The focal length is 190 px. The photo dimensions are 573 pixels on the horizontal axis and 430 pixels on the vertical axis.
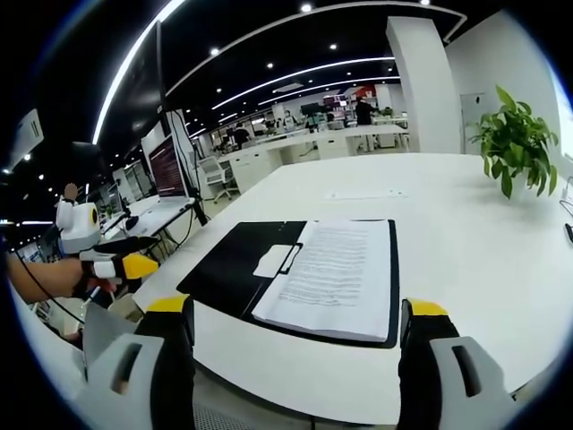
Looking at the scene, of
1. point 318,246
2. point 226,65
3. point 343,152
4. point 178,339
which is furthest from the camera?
point 226,65

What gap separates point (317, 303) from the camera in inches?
10.84

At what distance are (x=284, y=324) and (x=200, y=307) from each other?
0.643 ft

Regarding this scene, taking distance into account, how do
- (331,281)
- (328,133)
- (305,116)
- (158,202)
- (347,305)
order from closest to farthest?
(347,305) → (331,281) → (158,202) → (328,133) → (305,116)

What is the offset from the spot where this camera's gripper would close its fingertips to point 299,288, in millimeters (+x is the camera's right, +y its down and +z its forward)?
(5, 58, 185)

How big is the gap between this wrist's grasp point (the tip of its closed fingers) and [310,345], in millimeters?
154

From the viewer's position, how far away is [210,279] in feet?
1.33

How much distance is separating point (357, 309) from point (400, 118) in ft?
18.61

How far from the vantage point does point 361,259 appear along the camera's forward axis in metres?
0.34

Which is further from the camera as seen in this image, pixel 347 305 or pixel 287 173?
pixel 287 173

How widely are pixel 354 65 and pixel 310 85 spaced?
174.3 cm

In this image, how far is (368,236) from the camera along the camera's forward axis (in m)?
0.39

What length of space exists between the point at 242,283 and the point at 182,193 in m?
0.41

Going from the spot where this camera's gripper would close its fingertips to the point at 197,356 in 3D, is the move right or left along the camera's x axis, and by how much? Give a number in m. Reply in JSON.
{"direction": "left", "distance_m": 0.167}

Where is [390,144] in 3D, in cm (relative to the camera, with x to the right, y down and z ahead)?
(255.2, -197.1, 425.2)

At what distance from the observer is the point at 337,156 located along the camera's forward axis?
92.37 inches

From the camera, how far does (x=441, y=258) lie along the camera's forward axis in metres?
0.28

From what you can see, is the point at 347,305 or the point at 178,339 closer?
the point at 178,339

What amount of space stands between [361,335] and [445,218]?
1.214ft

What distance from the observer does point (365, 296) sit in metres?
0.26

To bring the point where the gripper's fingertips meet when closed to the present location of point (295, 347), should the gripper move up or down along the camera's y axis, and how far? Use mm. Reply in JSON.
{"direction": "down", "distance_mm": 121}

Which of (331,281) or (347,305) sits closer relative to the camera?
(347,305)

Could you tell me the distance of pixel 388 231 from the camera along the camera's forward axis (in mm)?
387

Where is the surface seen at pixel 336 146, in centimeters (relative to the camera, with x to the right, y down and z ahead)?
(54.5, -94.3, 228.2)

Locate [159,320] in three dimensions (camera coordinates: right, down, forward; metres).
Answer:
(-0.089, 0.067, 0.089)

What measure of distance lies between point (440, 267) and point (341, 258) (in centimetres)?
19.9

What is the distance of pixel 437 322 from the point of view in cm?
8.2
